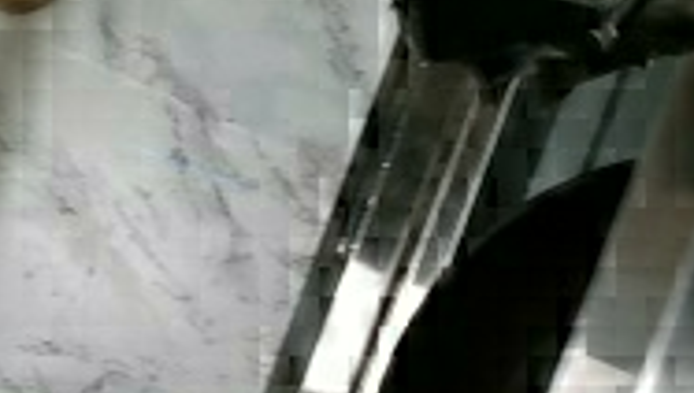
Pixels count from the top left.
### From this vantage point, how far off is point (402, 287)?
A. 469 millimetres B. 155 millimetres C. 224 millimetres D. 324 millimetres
D

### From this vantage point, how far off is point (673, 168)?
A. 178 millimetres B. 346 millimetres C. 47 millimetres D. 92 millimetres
A

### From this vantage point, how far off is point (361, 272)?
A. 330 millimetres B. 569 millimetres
A

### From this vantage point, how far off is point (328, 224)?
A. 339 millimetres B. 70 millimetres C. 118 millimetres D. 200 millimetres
A

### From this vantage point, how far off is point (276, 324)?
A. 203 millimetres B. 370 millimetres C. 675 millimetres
B

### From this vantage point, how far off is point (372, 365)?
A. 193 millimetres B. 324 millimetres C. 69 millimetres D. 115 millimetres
B

